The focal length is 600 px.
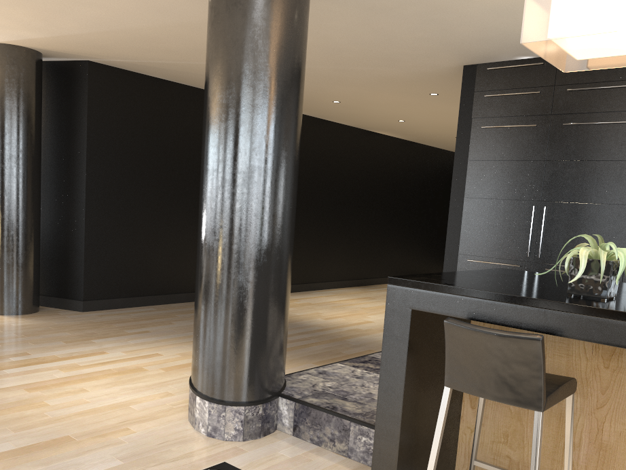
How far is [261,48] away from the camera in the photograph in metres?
3.21

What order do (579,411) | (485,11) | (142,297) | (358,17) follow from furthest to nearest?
(142,297) → (358,17) → (485,11) → (579,411)

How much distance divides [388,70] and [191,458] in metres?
4.38

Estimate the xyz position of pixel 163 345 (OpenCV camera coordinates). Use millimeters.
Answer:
(-1367, 1006, 5384)

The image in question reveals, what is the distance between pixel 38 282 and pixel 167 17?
3.30m

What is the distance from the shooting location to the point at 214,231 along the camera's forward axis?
3.31 meters

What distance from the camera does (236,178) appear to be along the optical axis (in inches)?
127

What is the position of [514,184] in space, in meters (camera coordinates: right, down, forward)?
(1.77, -0.44, 5.36)

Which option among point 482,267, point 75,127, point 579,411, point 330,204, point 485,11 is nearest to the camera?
point 579,411

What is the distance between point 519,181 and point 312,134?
4.63 m

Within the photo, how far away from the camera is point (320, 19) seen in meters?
4.65

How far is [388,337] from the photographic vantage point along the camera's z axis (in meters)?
2.52

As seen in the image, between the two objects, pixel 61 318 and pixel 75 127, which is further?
pixel 75 127

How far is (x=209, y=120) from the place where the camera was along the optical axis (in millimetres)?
3376

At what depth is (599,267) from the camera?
7.27ft

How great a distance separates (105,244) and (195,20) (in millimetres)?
3026

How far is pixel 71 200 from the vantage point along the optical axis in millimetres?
6659

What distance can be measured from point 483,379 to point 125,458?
1.87 metres

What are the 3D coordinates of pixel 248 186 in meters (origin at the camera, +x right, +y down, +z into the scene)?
(-0.35, -0.26, 3.23)

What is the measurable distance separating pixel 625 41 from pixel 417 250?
389 inches

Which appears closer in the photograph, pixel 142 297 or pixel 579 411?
pixel 579 411

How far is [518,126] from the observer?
17.6 ft
